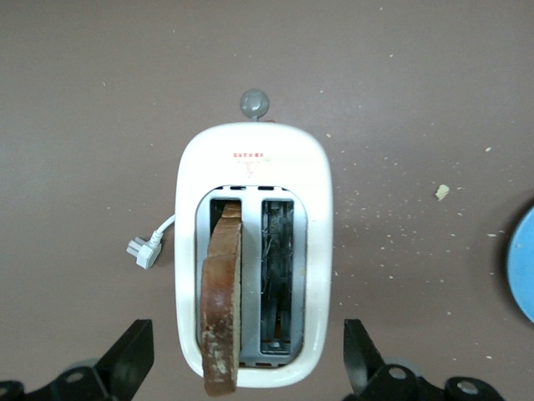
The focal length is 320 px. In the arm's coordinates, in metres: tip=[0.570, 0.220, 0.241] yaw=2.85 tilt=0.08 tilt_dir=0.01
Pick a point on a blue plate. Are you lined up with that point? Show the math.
Blue plate: pixel (521, 246)
Going straight down, the gripper lands at: (266, 264)
Offset right in the picture ≈ 0.304 m
Offset up in the picture ≈ -0.022 m (as if seen from straight overhead; perspective puts the point's pixel above the landing spot)
Picture right, in the arm's axes = (cos(yaw), sin(yaw)) = (cos(2.85), sin(2.85)) = (-0.958, 0.287)
Picture up, in the arm's axes = (-sin(yaw), cos(yaw)) = (-0.287, -0.958)
Move = offset right · picture right + offset up · picture up = 0.304 · (-0.958, 0.287) + (-0.022) · (-0.287, -0.958) = (-0.285, 0.108) m
New position = tip + move = (0.570, 0.220) + (-0.285, 0.108) = (0.285, 0.328) m
Distance to move = √((-0.285)² + 0.108²) = 0.305 m
Lined up (within 0.02 m)? 0.305 ≥ 0.02, so no
